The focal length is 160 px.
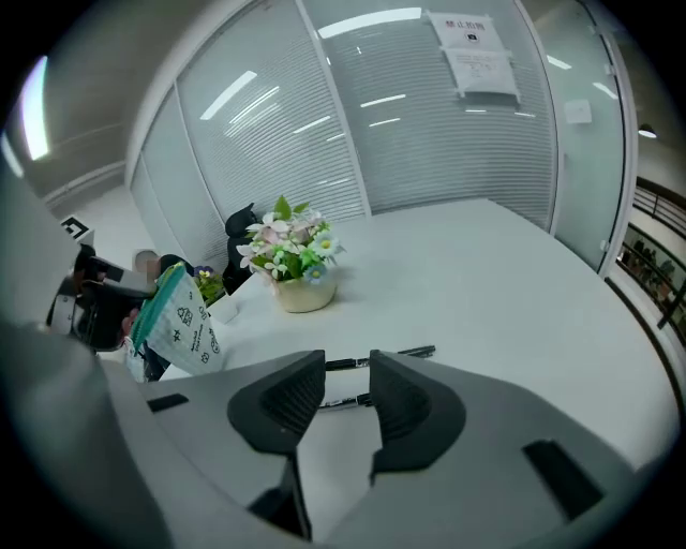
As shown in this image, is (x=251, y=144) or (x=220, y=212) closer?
(x=251, y=144)

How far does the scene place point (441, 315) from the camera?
8.59 inches

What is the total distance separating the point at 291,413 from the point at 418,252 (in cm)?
39.5

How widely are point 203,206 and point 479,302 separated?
5.613 feet

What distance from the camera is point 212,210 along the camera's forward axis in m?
1.03

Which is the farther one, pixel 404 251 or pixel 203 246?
pixel 203 246

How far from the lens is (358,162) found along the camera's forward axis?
66.7 centimetres

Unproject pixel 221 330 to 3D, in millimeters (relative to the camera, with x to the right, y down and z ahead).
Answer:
(-318, 149, 344)

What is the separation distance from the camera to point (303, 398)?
0.08 meters

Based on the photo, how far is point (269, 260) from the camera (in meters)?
0.24

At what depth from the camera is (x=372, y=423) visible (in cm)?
13.1

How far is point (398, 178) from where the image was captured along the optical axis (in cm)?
67.5

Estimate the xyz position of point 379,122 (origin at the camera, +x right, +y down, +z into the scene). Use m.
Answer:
(0.151, -0.658, 0.554)

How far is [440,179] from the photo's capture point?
2.032ft

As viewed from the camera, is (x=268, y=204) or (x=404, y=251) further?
(x=268, y=204)

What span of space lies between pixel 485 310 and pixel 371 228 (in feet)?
1.62

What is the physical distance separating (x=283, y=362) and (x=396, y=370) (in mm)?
63
